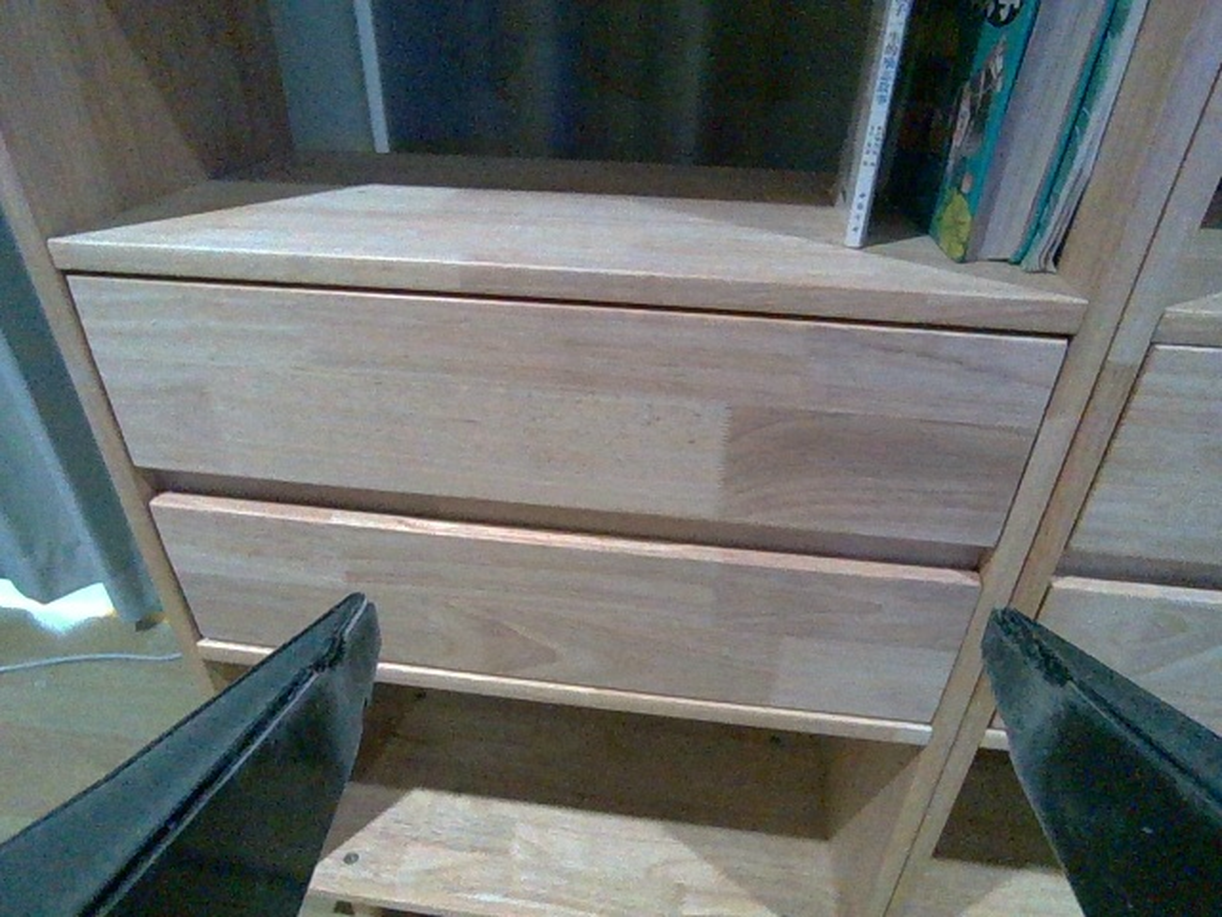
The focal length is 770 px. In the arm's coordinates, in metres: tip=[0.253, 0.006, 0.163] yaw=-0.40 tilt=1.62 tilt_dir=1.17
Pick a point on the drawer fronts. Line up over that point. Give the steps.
Drawer fronts: at (554, 411)
Going straight down, the gripper lands at: (656, 873)
Gap right in the picture: about -0.037 m
Gap up in the picture: about 0.317 m
Picture right, in the arm's axes = (cos(yaw), sin(yaw)) = (cos(-0.40), sin(-0.40)) = (0.921, -0.389)
Picture up, in the arm's axes = (-sin(yaw), cos(yaw)) = (0.389, 0.921)
Move = gap right * picture right + gap up * picture up = -0.037 * (0.921, -0.389) + 0.317 * (0.389, 0.921) = (0.089, 0.306) m
Goal = tip + move = (0.253, 0.006) + (0.089, 0.306) = (0.342, 0.312) m
Distance to move = sqrt(0.089^2 + 0.306^2) = 0.319 m
Lined up before the move (within 0.02 m)? 0.319 >= 0.02, so no
